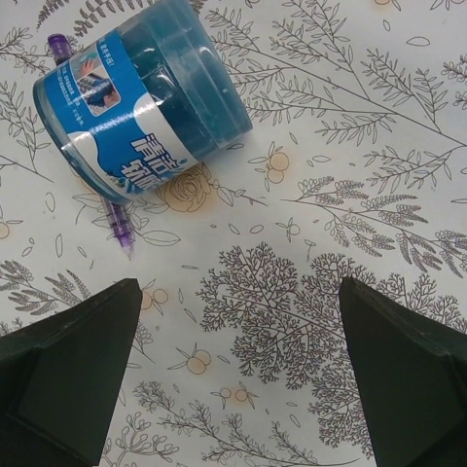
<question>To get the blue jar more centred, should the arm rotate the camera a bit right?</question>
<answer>No.</answer>
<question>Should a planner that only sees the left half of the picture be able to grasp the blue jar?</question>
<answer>Yes.</answer>
